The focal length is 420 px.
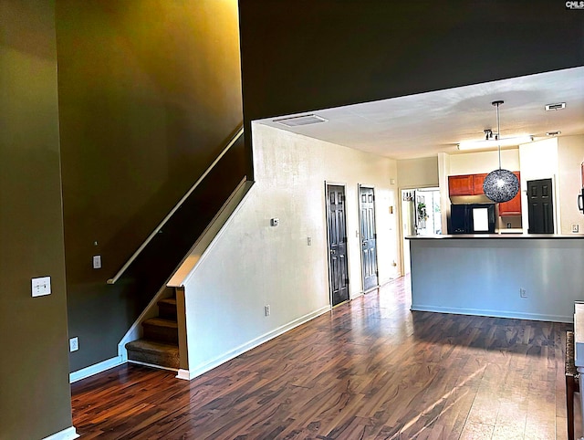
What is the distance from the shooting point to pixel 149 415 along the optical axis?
3.30 meters

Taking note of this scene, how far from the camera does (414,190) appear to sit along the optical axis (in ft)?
32.2

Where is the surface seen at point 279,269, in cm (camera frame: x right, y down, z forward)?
(-16, 64, 546)

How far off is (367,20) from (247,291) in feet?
10.5

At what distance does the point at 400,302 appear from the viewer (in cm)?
696

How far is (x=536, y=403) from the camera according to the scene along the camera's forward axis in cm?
323

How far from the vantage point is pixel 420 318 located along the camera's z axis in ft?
19.5

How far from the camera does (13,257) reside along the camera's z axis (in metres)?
2.73

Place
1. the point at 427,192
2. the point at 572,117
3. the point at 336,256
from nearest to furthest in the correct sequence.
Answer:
the point at 572,117
the point at 336,256
the point at 427,192

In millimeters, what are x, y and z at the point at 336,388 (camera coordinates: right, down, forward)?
(384, 1460, 3672)

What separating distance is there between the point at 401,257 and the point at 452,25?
6361 mm

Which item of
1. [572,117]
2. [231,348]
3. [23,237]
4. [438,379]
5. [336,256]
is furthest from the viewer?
[336,256]

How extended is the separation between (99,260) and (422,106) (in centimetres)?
382

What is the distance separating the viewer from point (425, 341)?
4852 millimetres

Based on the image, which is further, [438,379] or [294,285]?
[294,285]

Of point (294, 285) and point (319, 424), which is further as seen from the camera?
point (294, 285)

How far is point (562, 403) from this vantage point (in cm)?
320

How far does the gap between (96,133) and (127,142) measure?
0.42 m

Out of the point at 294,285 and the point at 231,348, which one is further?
the point at 294,285

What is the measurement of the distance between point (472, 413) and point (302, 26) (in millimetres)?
4118

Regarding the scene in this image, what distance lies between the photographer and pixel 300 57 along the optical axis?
480cm

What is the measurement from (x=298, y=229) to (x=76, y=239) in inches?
110

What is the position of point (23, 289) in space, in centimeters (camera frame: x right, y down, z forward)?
(-176, 46, 278)
